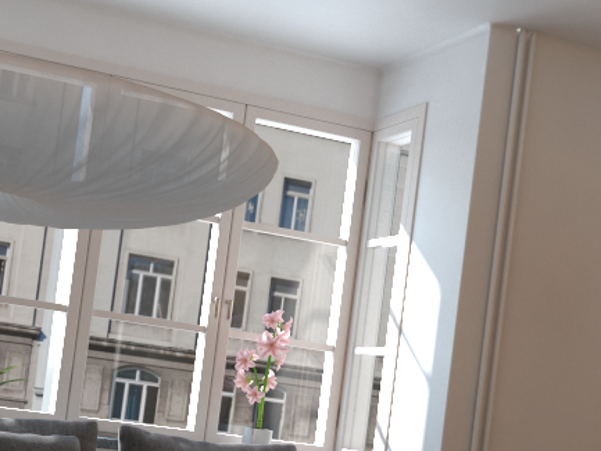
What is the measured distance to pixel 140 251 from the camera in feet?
184

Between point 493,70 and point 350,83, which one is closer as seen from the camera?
point 493,70

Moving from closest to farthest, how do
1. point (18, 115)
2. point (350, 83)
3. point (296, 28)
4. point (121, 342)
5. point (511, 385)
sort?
point (18, 115) → point (511, 385) → point (296, 28) → point (350, 83) → point (121, 342)

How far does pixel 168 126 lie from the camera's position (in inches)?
104

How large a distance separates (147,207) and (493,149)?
2.74 m

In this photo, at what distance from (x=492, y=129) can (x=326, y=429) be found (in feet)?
5.48

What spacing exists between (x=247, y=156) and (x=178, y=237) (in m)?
53.5

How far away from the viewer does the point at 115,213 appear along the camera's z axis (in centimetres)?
306

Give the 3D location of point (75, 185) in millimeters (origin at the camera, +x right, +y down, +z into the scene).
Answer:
(-513, -93, 2790)

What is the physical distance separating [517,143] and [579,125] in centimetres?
34

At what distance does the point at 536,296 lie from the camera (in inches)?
216

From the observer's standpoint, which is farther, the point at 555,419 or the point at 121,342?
the point at 121,342

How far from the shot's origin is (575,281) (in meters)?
5.59

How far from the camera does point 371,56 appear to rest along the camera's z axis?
6141 millimetres

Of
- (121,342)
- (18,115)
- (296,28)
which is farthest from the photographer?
(121,342)

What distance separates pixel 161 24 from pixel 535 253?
202 centimetres

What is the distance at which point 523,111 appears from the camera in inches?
217

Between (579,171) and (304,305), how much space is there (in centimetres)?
5005

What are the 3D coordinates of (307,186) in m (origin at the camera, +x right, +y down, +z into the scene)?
(0.27, -1.73, 56.63)

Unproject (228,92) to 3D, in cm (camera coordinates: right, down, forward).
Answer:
(-35, -63, 598)

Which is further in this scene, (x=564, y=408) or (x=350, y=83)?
(x=350, y=83)

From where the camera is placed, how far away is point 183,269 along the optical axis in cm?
5584

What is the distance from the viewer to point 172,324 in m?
5.77
